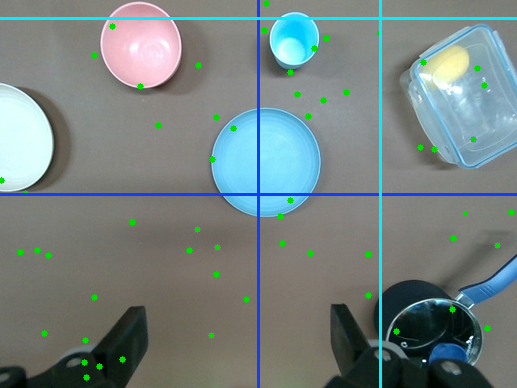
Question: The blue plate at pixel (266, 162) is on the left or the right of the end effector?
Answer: right

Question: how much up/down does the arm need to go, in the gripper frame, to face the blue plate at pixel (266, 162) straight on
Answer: up 7.1 centimetres

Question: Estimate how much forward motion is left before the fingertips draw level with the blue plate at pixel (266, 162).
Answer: 43.2 centimetres

